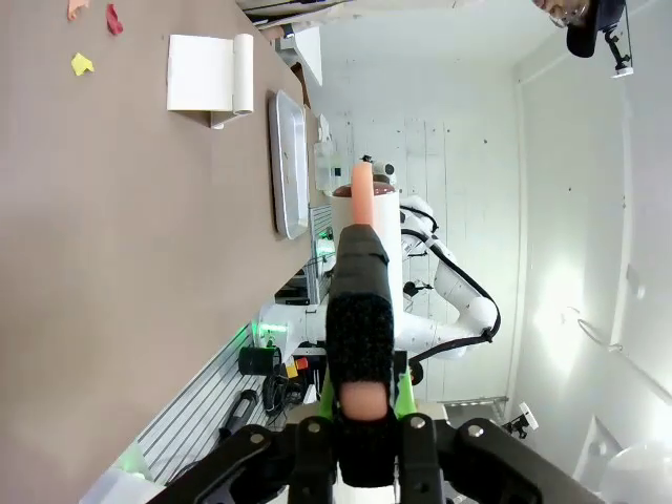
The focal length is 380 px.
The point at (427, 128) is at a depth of 12.8 feet.
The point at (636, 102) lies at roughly 5.4 feet from the camera.
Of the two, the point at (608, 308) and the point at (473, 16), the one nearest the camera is the point at (608, 308).
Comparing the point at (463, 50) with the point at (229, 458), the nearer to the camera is the point at (229, 458).
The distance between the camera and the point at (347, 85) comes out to 13.0 feet.
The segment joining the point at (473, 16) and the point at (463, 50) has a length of 2.3 feet.
